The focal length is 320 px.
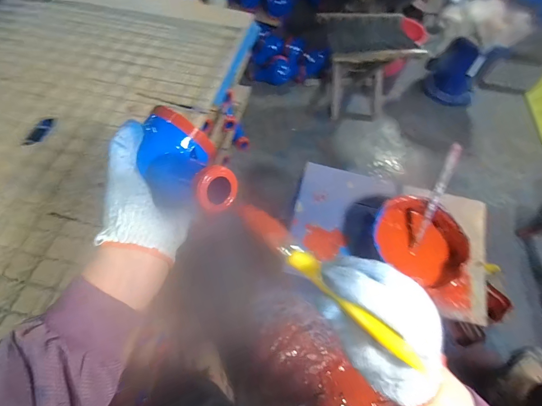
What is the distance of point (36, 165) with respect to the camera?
1.573 feet

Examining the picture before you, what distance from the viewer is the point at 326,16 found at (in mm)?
1044

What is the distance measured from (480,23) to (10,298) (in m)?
1.388

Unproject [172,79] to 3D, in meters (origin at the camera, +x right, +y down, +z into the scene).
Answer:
(-0.195, -0.245, 0.626)

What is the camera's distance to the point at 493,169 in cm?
108.7

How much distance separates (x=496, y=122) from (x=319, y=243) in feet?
3.457

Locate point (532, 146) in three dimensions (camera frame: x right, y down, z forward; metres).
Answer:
(0.961, -0.207, 1.196)

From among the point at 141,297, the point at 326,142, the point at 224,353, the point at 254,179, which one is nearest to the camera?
the point at 141,297

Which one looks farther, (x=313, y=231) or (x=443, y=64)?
(x=443, y=64)

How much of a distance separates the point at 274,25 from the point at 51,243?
4.196ft

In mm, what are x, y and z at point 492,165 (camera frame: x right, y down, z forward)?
(748, -126, 1095)

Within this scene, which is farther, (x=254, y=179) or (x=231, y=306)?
(x=254, y=179)

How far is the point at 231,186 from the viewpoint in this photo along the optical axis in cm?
27.7

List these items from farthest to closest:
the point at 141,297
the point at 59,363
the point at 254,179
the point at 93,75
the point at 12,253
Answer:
the point at 254,179 > the point at 93,75 > the point at 12,253 > the point at 141,297 > the point at 59,363

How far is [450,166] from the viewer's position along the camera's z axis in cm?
56.0

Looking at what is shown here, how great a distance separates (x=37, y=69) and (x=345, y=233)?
67.9cm

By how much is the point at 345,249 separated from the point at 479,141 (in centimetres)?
86.7

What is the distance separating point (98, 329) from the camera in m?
0.239

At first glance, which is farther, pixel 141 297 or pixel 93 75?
pixel 93 75

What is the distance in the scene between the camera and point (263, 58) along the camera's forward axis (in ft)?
4.211

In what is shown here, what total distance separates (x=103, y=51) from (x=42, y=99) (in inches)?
6.58

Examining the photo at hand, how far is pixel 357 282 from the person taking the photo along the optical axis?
22.3cm

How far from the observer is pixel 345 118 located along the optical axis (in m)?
1.233
